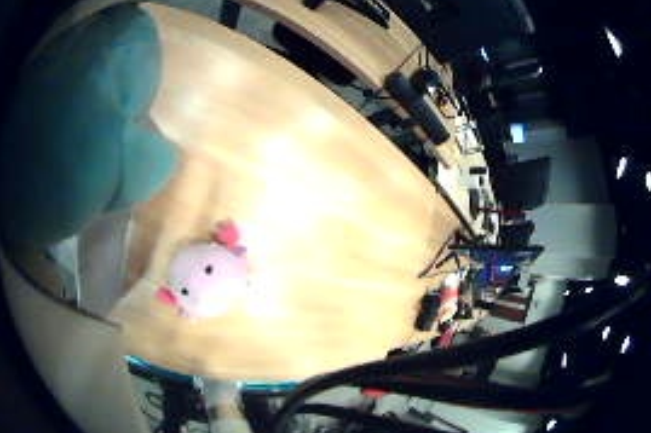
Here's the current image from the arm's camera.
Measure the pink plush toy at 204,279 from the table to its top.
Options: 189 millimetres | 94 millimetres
94 millimetres
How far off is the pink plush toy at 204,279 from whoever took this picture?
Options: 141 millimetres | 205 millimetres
205 millimetres
